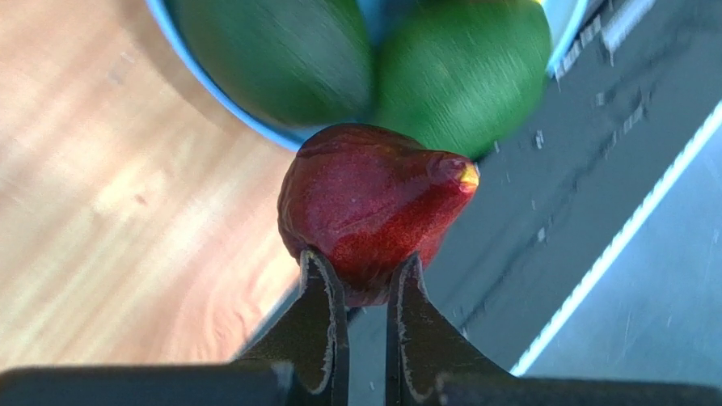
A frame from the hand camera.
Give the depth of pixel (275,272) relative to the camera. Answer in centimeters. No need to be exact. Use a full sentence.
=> From the viewpoint of this photo, pixel (275,272) is 25 centimeters away.
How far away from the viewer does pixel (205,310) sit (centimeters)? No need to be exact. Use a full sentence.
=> In camera coordinates, pixel (205,310) has a depth of 24 centimeters.
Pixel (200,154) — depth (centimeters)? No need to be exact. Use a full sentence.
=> The z-distance from the camera to pixel (200,154) is 22 centimeters.
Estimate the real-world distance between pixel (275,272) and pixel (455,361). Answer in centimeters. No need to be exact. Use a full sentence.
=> The 3D distance between pixel (275,272) and pixel (455,361) comes to 18 centimeters.
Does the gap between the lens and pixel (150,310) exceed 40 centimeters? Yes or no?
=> No
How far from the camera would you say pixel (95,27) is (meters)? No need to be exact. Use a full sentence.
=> From the viewpoint of this photo, pixel (95,27) is 0.19 meters away.
